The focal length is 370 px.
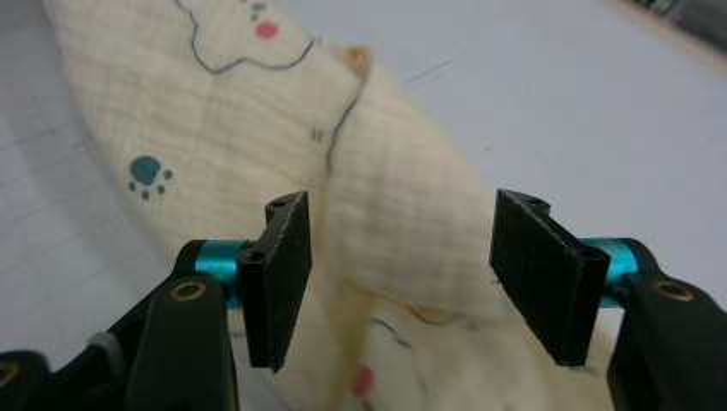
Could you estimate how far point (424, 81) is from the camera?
0.651ft

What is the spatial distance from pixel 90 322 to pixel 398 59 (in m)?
0.183

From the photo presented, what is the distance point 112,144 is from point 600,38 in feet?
0.918

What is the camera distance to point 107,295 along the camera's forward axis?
12.9cm

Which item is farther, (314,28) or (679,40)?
(679,40)

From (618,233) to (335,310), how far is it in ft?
0.418

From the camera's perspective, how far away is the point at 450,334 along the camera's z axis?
0.405ft

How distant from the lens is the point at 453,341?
5.18 inches

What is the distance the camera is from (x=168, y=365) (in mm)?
48

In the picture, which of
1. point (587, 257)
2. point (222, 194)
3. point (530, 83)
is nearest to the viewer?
point (587, 257)

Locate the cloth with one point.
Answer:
(258, 129)

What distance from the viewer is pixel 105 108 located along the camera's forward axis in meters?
0.163

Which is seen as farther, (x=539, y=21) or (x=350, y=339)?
(x=539, y=21)

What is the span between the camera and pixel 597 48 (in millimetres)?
229

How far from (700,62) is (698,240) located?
0.453 feet

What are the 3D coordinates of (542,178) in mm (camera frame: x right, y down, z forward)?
(84, -12, 173)

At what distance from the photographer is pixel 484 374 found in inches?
5.07

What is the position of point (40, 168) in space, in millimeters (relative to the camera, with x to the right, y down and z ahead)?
(-132, -15, 151)
